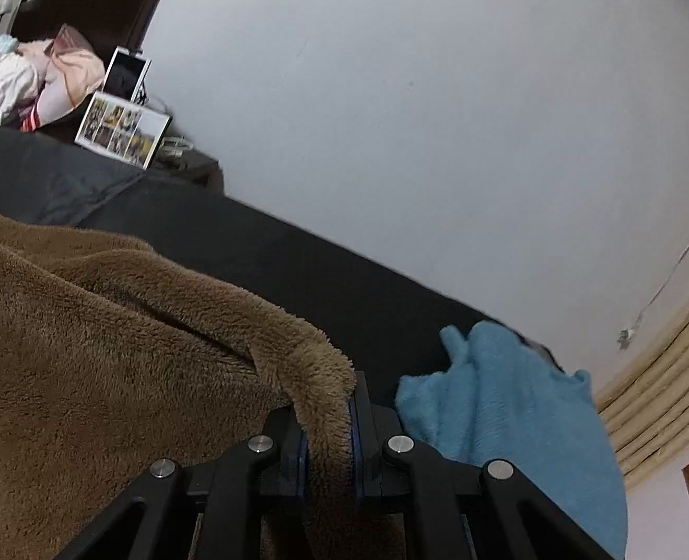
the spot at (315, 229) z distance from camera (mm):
855
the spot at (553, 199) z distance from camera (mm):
660
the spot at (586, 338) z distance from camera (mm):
780
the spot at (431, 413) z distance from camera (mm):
182
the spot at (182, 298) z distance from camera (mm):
116
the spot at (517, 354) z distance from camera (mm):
210
